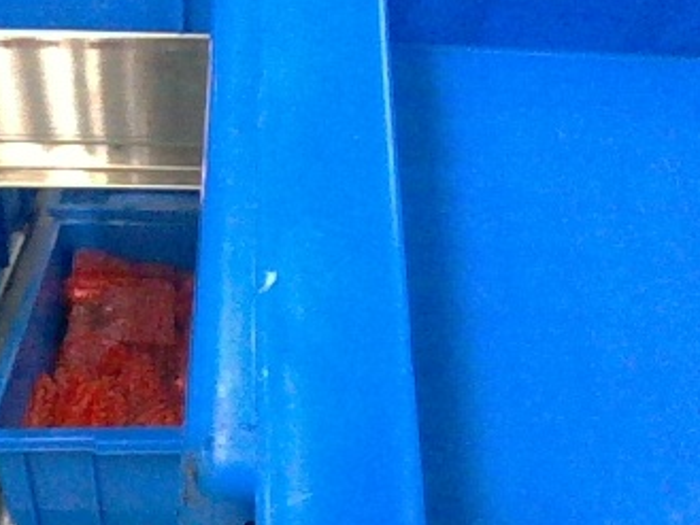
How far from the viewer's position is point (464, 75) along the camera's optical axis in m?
0.310

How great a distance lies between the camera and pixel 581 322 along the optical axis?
0.276m

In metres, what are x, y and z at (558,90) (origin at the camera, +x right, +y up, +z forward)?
(0.071, 0.059, 0.316)

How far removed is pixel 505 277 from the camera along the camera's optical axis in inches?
11.04

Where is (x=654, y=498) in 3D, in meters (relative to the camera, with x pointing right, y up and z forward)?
(0.086, -0.068, 0.250)

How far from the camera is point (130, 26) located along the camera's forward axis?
510 millimetres

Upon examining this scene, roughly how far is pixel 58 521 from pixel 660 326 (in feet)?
2.390

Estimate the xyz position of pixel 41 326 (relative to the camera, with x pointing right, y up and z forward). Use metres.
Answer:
(-0.349, -0.071, 0.941)

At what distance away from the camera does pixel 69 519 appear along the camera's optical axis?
843 millimetres

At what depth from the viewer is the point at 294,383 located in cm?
8.3

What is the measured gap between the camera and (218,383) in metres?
0.090

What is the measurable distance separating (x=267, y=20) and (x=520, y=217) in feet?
0.648

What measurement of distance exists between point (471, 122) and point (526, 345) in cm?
8.2

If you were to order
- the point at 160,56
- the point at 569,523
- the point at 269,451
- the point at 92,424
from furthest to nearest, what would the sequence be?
the point at 92,424, the point at 160,56, the point at 569,523, the point at 269,451

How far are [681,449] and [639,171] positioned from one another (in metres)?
0.100

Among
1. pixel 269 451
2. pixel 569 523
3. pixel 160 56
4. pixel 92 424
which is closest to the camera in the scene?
pixel 269 451

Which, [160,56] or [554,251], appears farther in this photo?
[160,56]

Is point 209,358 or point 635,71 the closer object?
point 209,358

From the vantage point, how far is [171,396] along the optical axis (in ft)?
3.125

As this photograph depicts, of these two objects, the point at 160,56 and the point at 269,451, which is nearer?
the point at 269,451

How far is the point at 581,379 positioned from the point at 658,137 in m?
0.101

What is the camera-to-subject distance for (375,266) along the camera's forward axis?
90 millimetres

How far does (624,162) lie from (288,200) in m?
0.240
